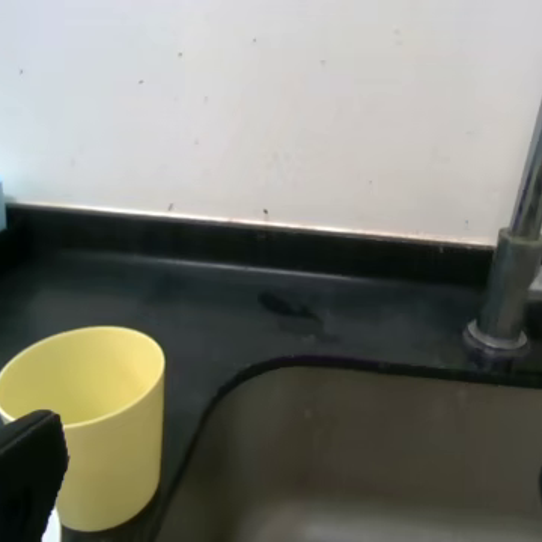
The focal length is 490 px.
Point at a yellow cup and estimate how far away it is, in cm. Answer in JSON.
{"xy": [86, 375], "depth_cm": 27.9}
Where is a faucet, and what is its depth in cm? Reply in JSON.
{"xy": [521, 283], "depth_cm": 38.5}
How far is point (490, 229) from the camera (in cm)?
49.4
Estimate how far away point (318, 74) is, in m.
0.450
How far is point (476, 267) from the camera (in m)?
0.493
